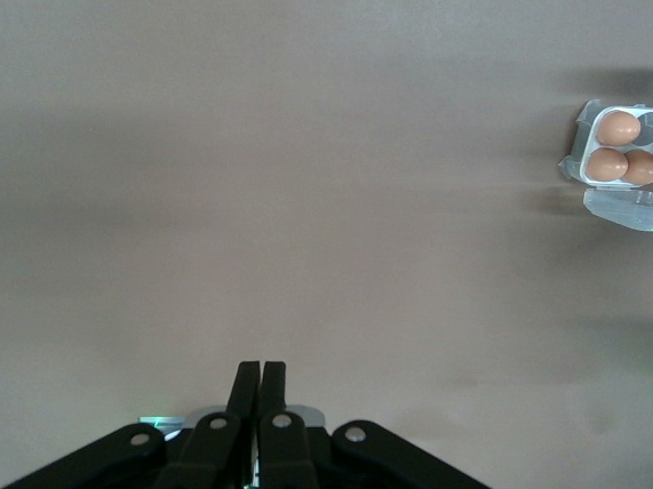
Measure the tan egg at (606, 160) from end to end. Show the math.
True size ≈ 4.0 cm
Edge pixels: (606, 147), (606, 181)
Size in the image = 181 - 147 = 34 px
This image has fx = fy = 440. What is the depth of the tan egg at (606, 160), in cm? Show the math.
Distance = focal length * true size / size in the image = 440 * 4.0 / 34 = 51.8 cm
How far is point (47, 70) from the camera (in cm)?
48.8
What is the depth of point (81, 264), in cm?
57.6
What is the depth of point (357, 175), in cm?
56.3
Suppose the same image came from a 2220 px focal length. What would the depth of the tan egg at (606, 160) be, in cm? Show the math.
Distance = focal length * true size / size in the image = 2220 * 4.0 / 34 = 261.2 cm
